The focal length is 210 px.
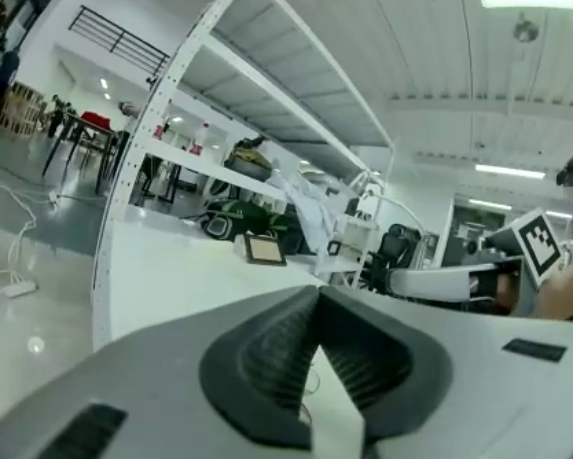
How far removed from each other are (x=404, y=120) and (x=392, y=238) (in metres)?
2.06

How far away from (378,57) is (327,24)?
728 mm

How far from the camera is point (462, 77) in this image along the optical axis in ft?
4.64

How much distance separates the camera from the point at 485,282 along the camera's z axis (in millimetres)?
137

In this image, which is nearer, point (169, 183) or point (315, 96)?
point (315, 96)

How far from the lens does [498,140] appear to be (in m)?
2.17

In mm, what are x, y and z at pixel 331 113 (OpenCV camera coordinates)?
(387, -1013, 1586)

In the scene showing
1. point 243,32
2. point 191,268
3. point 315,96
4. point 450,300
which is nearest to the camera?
point 450,300

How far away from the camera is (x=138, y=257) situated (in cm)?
42.6

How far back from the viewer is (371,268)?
2497 mm

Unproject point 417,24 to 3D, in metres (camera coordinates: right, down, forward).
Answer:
(1.175, -1.839, 1.057)

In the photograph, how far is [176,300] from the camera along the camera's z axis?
1.166 feet

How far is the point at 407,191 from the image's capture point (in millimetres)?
4525

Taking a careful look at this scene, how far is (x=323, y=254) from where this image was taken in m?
1.31

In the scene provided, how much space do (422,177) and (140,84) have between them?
25.248 feet

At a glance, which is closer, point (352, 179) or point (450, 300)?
point (450, 300)

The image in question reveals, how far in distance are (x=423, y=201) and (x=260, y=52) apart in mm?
4817

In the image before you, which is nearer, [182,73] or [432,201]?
[182,73]

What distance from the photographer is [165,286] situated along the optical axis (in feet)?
1.25

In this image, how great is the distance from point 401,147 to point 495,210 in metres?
3.11

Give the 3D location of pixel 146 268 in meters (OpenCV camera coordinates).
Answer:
(-0.288, 0.091, 0.403)

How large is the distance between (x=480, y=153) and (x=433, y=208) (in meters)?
1.69

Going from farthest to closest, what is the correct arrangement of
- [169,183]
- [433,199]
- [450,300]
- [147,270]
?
[433,199] → [169,183] → [147,270] → [450,300]
